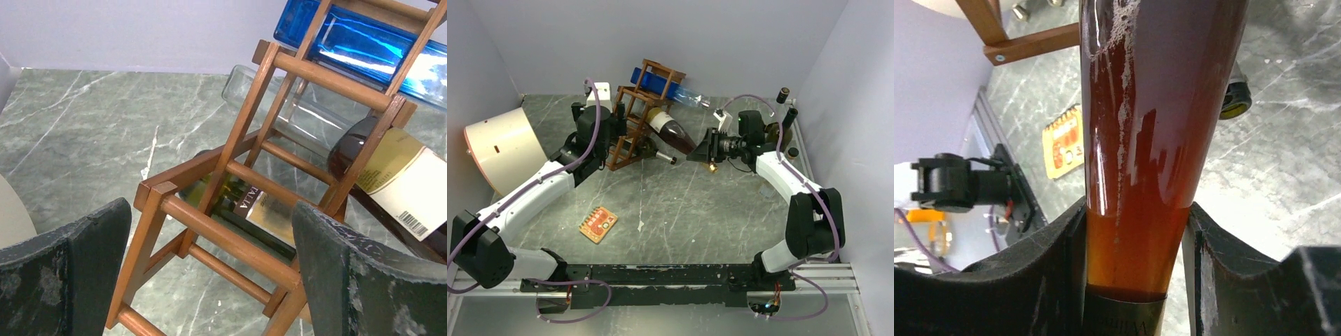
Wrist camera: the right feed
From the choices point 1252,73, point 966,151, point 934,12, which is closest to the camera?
point 1252,73

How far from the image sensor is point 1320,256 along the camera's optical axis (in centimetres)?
3.4

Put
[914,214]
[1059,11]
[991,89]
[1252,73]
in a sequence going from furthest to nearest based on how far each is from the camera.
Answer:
1. [914,214]
2. [991,89]
3. [1059,11]
4. [1252,73]

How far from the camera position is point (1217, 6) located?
9.1cm

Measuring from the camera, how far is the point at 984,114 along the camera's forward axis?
77.6 centimetres

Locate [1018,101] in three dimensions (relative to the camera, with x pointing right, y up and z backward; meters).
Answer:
(-0.185, 0.126, -0.650)

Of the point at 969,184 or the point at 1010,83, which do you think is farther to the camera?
the point at 1010,83

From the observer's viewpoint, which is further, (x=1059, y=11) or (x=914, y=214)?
(x=914, y=214)

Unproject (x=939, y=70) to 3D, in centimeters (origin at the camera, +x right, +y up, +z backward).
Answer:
(-37.1, 20.7, -73.9)

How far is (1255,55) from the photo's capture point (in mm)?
280

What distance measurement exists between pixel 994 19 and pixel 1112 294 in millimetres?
254

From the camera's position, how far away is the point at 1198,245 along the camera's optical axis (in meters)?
0.102

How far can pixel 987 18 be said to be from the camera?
0.279m

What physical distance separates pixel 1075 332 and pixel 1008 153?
59.7 centimetres

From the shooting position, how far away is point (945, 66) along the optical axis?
0.740 meters

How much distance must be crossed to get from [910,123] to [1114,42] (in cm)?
82.9

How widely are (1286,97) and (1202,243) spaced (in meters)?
0.212

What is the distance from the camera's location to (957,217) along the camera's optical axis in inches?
34.54

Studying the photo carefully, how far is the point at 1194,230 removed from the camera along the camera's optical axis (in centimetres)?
10.9

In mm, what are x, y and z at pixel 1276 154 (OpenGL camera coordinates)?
(130, 12, -261)

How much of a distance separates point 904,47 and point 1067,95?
0.389 m

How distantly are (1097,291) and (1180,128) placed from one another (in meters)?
0.064

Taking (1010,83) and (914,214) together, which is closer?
(1010,83)
